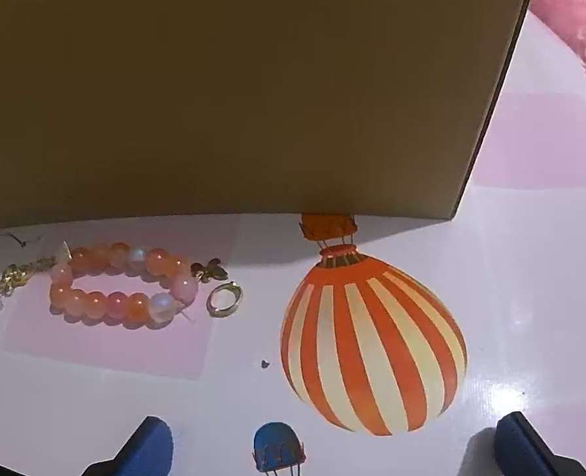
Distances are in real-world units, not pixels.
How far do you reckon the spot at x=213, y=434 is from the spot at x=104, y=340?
It comes to 5.5 cm.
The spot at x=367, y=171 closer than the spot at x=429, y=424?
Nope.
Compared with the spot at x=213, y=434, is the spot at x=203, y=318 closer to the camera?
Nope.
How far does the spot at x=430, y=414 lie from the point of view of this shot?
Approximately 10.9 cm.
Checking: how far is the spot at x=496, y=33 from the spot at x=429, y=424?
The distance is about 11.9 cm.
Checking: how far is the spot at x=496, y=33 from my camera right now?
Around 9.4 cm.
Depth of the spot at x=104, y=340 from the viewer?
About 13.3 cm from the camera.
